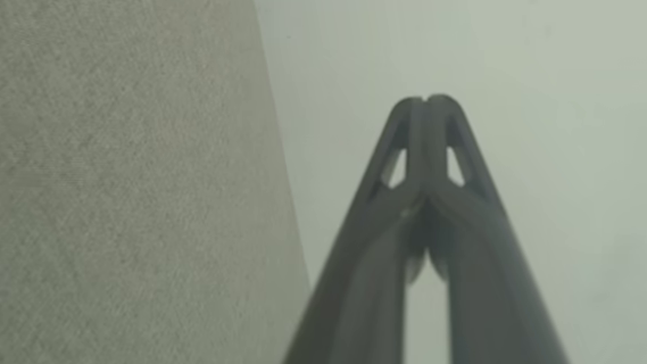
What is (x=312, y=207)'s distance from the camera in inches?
35.58

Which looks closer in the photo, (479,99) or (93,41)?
(93,41)

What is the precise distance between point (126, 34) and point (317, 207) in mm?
663

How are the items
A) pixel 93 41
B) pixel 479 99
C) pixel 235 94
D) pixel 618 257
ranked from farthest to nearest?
1. pixel 618 257
2. pixel 479 99
3. pixel 235 94
4. pixel 93 41

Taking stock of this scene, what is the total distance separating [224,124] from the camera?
1.169 ft

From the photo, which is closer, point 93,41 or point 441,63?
point 93,41

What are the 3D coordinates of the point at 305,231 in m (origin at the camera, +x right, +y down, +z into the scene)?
(-0.026, 0.076, 0.940)

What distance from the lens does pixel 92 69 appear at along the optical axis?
0.234 meters

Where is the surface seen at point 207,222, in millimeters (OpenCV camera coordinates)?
(-64, 21, 346)

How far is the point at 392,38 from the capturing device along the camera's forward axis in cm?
66.8

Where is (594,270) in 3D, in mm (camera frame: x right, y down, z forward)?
(446, 154, 899)

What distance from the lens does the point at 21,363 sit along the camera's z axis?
22.0 centimetres

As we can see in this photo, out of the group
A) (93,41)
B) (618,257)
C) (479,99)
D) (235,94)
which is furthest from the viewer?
(618,257)

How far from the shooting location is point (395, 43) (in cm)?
67.2

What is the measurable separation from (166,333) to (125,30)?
150mm

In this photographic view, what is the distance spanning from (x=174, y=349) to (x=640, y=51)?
1.937 ft

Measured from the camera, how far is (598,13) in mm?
587

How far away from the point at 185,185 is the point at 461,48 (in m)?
0.446

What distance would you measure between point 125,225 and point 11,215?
0.063 metres

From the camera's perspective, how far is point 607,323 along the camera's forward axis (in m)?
0.990

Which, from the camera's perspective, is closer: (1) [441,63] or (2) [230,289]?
(2) [230,289]

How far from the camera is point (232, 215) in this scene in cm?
38.1

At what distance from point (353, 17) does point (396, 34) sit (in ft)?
0.185
